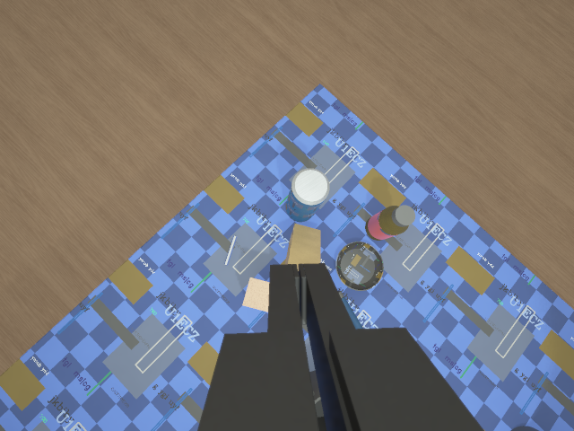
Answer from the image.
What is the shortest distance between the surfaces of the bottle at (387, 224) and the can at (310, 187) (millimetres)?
95 millimeters
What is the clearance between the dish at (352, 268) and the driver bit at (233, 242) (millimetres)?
174 millimeters
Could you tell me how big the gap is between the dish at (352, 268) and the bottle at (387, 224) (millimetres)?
15 millimeters
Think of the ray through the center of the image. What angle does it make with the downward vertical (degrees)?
13°
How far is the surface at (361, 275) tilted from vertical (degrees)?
90°
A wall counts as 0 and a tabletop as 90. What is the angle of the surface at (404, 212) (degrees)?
90°
